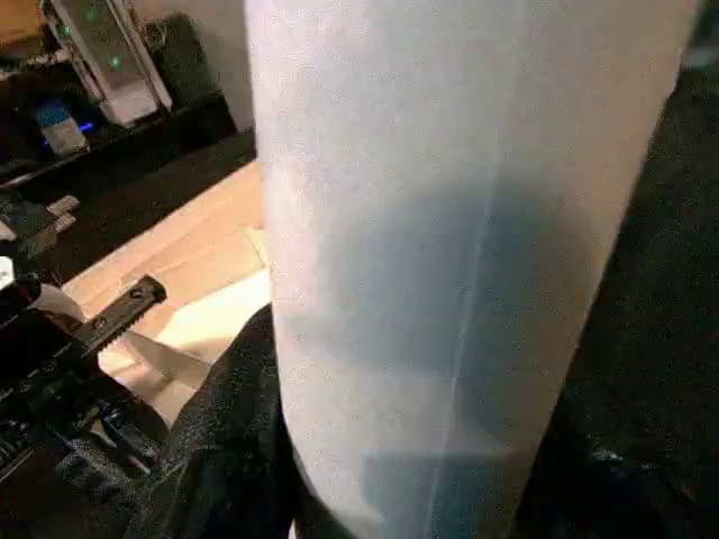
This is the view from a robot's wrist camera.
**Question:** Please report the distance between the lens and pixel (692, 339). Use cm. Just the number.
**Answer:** 19.7

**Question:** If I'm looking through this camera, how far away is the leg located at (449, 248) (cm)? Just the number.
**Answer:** 4.5

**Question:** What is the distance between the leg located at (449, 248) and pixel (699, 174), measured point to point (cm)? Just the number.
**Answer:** 36.5

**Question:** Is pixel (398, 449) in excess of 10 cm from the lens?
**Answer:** no

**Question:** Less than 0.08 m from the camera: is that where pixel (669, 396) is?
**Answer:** no

